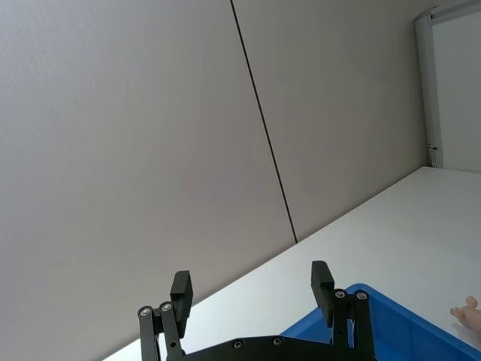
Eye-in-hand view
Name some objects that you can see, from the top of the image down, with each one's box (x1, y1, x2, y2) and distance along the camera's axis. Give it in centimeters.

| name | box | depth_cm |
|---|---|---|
| whiteboard | [416, 1, 481, 171] | 61.5 |
| blue plastic bin | [282, 284, 481, 361] | 31.6 |

